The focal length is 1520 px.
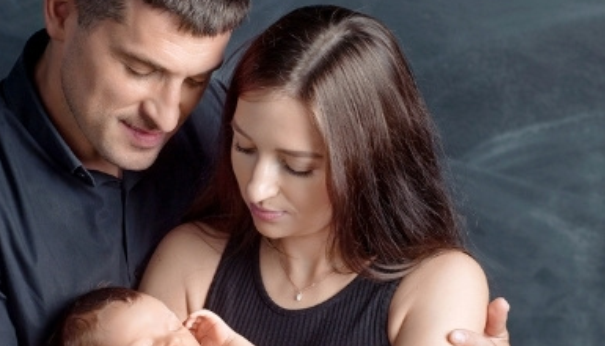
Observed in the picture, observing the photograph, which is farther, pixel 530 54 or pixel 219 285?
pixel 530 54

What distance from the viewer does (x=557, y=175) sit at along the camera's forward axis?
13.5 feet

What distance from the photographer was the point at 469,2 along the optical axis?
4090 mm

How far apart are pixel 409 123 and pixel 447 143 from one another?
122 cm

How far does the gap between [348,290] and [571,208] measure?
1373mm

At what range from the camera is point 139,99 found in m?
2.91

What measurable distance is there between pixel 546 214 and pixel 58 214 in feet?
5.23

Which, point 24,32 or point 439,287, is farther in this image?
point 24,32

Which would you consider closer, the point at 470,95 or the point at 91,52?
the point at 91,52

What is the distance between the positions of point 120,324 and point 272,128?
1.51 feet

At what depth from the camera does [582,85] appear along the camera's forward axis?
161 inches

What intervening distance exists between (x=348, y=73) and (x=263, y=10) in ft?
4.48

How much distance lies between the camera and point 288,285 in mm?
2982

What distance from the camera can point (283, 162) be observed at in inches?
110

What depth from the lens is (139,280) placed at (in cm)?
314

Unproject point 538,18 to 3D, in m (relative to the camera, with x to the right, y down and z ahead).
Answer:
(0.63, -0.41, 4.07)

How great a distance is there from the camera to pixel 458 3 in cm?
409

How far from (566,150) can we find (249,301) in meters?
1.42

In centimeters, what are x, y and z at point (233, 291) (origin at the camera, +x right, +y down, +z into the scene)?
(-14, 23, 301)

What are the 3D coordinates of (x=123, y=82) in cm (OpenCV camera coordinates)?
(-34, -17, 289)

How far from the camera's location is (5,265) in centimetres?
293
